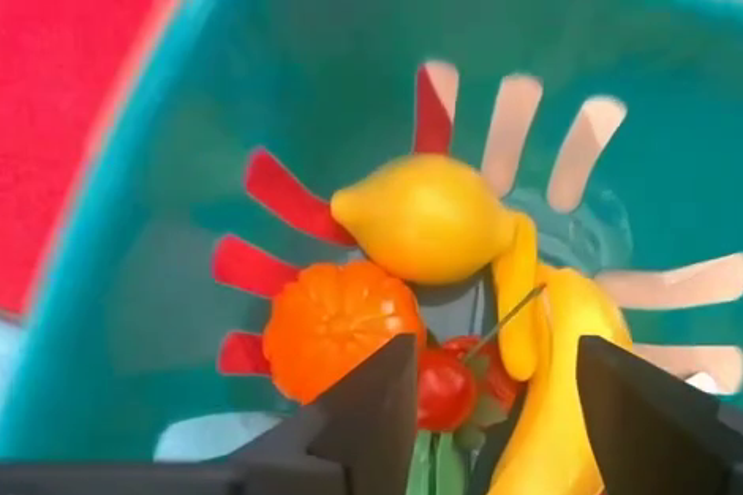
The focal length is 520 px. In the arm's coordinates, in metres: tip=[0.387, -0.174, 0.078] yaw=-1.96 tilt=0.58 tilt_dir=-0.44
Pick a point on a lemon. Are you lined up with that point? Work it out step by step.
Lemon: pixel (418, 214)
Spot straight below the gripper: (471, 377)
Gap right in the picture ≈ -0.017 m
Gap up in the picture ≈ 0.048 m
Picture right, in the arm's axes = (cos(yaw), sin(yaw)) = (cos(-1.96), sin(-1.96)) = (-0.379, -0.925)
Picture up, in the arm's axes = (-sin(yaw), cos(yaw)) = (0.925, -0.379)
Move = gap right · picture right + gap up · picture up = -0.017 · (-0.379, -0.925) + 0.048 · (0.925, -0.379) = (0.051, -0.002) m
Goal = tip + move = (0.387, -0.174) + (0.051, -0.002) = (0.438, -0.176) m
Length of the move = √(0.051² + (-0.002)²) = 0.051 m
Lined up (within 0.02 m)? 0.051 ≥ 0.02, so no
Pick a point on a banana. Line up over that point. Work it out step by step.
Banana: pixel (552, 394)
Spot straight below the gripper: (471, 377)
Gap right in the picture ≈ 0.025 m
Gap up in the picture ≈ -0.006 m
Picture right, in the arm's axes = (cos(yaw), sin(yaw)) = (cos(-1.96), sin(-1.96)) = (-0.379, -0.925)
Picture up, in the arm's axes = (-sin(yaw), cos(yaw)) = (0.925, -0.379)
Move = gap right · picture right + gap up · picture up = 0.025 · (-0.379, -0.925) + (-0.006) · (0.925, -0.379) = (-0.015, -0.021) m
Goal = tip + move = (0.387, -0.174) + (-0.015, -0.021) = (0.372, -0.195) m
Length of the move = √((-0.015)² + (-0.021)²) = 0.026 m
Lined up to begin with (within 0.02 m)? 0.026 ≥ 0.02, so no
